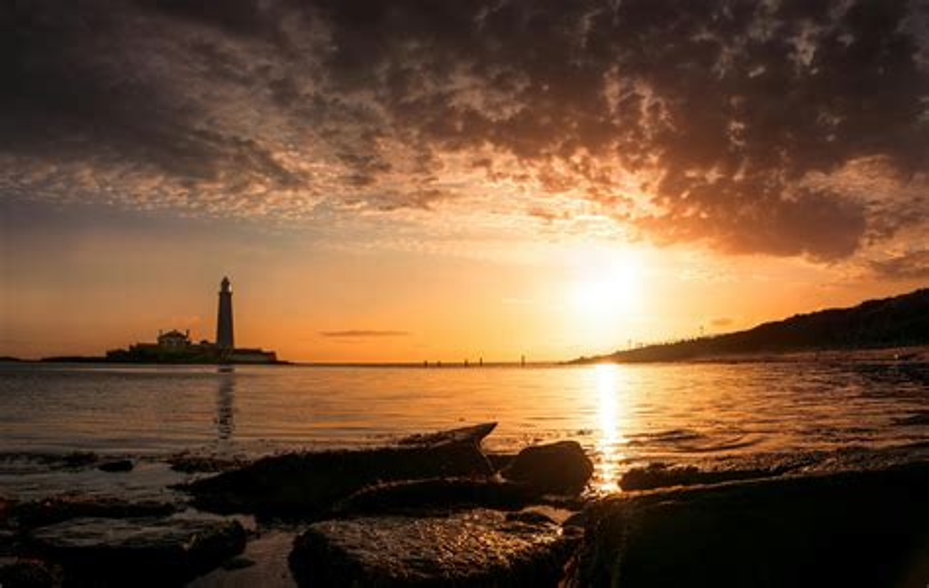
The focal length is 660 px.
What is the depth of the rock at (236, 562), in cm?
782.8
